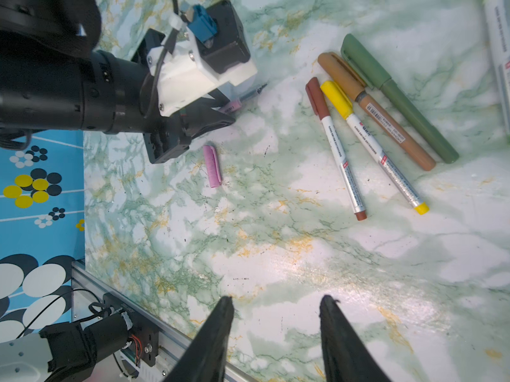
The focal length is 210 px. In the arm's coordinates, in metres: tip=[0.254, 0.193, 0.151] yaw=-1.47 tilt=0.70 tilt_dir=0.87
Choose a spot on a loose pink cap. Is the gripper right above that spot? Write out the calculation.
Loose pink cap: at (211, 166)
Going straight down, the gripper lands at: (342, 240)
Offset right in the image ≈ -0.172 m
Offset up in the image ≈ 0.078 m
Image right, in the arm's axes = (cos(yaw), sin(yaw)) = (cos(-1.47), sin(-1.47)) = (0.101, -0.995)
Image up, in the arm's axes = (-sin(yaw), cos(yaw)) = (0.995, 0.101)
Move = offset right × image right + offset up × image up = -0.172 × (0.101, -0.995) + 0.078 × (0.995, 0.101) = (0.060, 0.179) m
Target = tip + move = (0.254, 0.193) + (0.060, 0.179) = (0.314, 0.372) m
Distance to move = √(0.060² + 0.179²) = 0.189 m
Lined up (within 0.02 m)? 0.189 ≥ 0.02, so no
